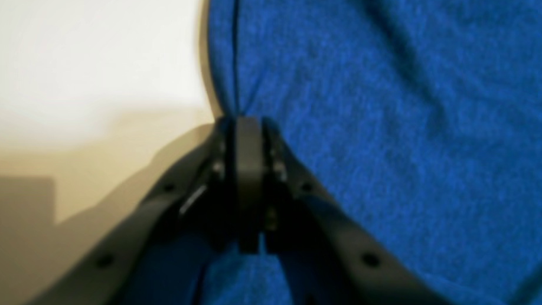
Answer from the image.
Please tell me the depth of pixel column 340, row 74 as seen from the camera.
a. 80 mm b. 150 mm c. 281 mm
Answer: b.
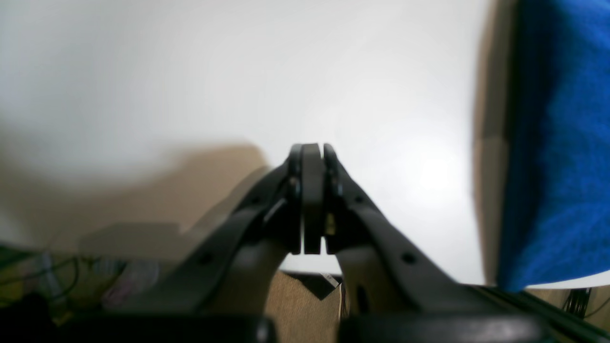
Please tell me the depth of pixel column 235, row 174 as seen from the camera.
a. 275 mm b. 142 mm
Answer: b.
